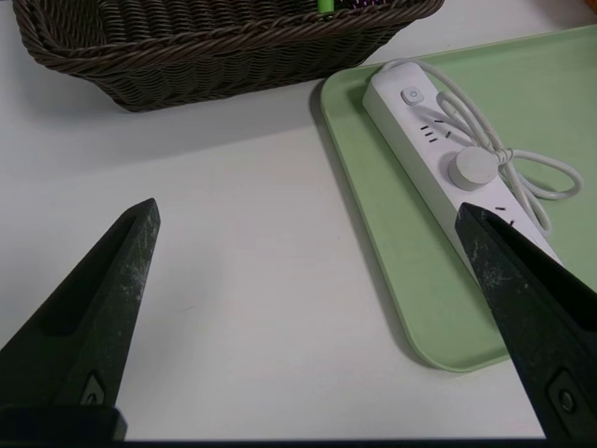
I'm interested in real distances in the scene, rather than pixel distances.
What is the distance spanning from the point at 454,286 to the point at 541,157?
12.1 cm

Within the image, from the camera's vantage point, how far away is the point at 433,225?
0.329 meters

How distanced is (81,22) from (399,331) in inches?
13.79

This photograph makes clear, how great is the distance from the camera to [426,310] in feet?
0.992

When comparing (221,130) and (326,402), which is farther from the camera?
(221,130)

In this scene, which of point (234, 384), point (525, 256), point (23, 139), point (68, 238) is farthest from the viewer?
point (23, 139)

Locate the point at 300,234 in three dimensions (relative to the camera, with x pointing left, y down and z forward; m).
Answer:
(-0.001, 0.009, 0.317)

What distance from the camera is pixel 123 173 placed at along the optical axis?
1.050 feet

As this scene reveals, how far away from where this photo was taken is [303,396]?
273 mm

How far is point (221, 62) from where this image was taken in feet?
0.961

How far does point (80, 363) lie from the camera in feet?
0.227

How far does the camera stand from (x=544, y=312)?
0.283 ft

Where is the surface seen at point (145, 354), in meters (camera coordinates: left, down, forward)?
(0.106, 0.091, 0.271)

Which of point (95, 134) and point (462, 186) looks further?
point (95, 134)

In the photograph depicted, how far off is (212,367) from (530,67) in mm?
406

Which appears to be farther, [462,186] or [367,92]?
[367,92]

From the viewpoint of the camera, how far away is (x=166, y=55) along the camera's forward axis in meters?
0.249

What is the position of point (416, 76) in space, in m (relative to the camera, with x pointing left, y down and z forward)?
(-0.100, -0.125, 0.345)

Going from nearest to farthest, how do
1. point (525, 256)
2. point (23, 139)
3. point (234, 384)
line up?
point (525, 256) < point (234, 384) < point (23, 139)

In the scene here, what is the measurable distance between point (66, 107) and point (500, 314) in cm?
36.6

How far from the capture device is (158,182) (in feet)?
1.050

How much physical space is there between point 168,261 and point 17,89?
0.215 metres
